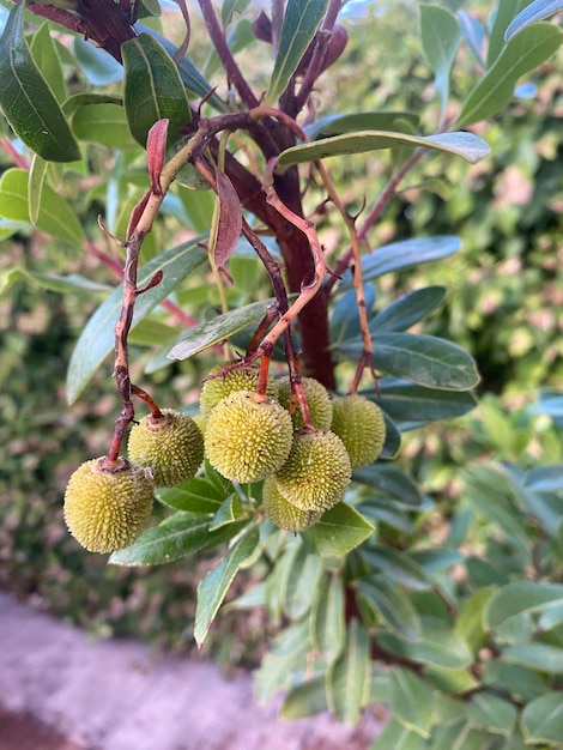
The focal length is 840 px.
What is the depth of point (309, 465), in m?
0.18
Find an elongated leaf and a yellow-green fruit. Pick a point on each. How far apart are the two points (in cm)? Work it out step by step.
Elongated leaf: at (383, 140), depth ≈ 16.9 cm
Yellow-green fruit: at (108, 503), depth ≈ 17.6 cm
Gap in the image plane ≈ 9.4 cm
Depth gap = 17.6 - 16.9 = 0.7 cm
Straight-line distance = sqrt(gap in the image plane^2 + depth gap^2) = sqrt(9.4^2 + 0.7^2) = 9.4 cm
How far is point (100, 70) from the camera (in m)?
0.24
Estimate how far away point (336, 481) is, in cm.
18.1
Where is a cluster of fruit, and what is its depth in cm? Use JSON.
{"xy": [232, 454], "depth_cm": 17.4}
